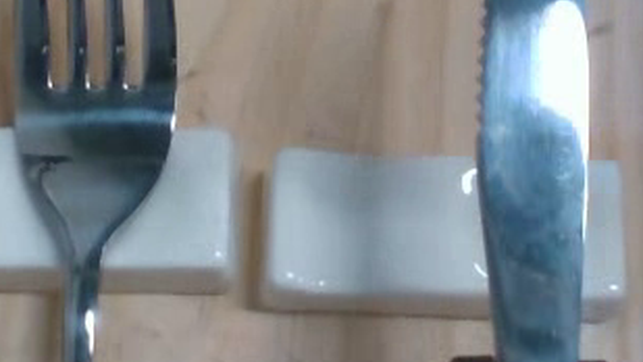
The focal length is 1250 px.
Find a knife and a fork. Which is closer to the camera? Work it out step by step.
Knife: at (535, 34), depth ≈ 16.6 cm
Fork: at (94, 142), depth ≈ 25.0 cm
Compare the depths: 16.6 < 25.0
Answer: knife
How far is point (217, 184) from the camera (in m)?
0.26
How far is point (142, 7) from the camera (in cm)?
26.4
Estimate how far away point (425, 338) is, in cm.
26.7
